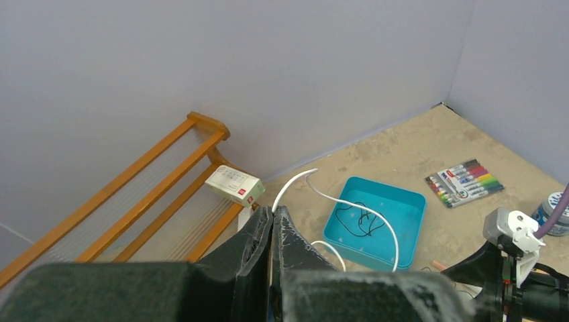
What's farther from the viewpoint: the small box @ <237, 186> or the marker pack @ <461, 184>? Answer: the marker pack
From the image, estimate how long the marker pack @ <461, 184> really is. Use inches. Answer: 5.6 in
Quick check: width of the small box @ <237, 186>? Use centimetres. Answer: 6.1 cm
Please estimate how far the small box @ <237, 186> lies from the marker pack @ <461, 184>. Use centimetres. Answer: 53.1 cm
